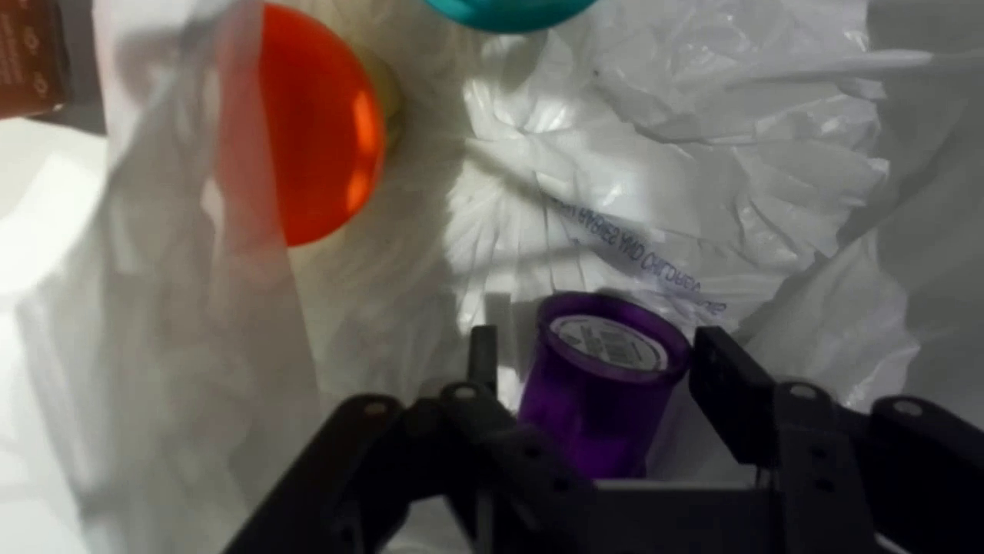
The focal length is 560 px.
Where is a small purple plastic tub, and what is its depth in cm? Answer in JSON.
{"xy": [613, 352], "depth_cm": 16.3}
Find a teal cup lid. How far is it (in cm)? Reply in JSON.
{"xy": [493, 21], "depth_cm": 10.8}
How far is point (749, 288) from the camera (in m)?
0.179
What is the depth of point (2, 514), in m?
0.253
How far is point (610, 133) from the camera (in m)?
0.161
